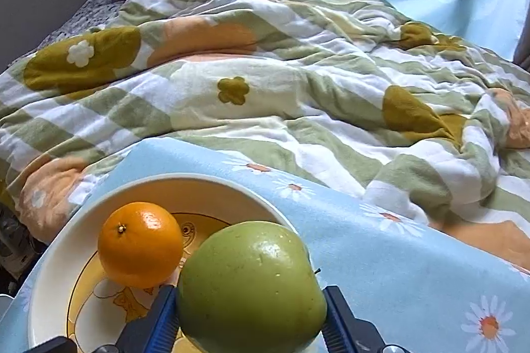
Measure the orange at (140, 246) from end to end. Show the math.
Real span: about 5.6 cm
Endpoints: (133, 288), (148, 202)
Span in pixels = sqrt((148 - 133)^2 + (288 - 202)^2) = 87 px
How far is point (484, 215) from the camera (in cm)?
41.1
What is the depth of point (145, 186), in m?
0.224
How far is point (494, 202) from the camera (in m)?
0.428
